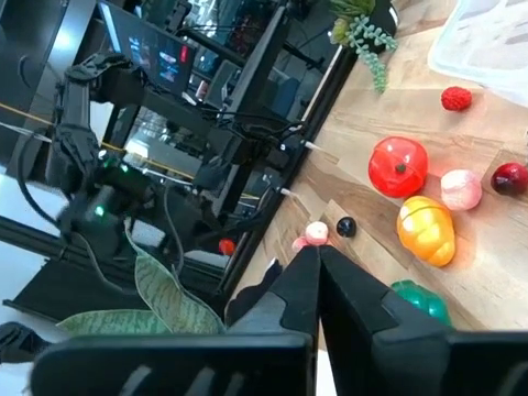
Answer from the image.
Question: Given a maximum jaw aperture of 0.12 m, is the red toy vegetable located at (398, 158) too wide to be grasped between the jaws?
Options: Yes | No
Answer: No

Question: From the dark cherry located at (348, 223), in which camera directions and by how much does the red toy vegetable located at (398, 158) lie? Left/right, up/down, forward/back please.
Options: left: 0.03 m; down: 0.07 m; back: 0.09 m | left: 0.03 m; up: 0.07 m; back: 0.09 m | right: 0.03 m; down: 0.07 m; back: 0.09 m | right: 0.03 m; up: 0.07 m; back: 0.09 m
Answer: right: 0.03 m; up: 0.07 m; back: 0.09 m

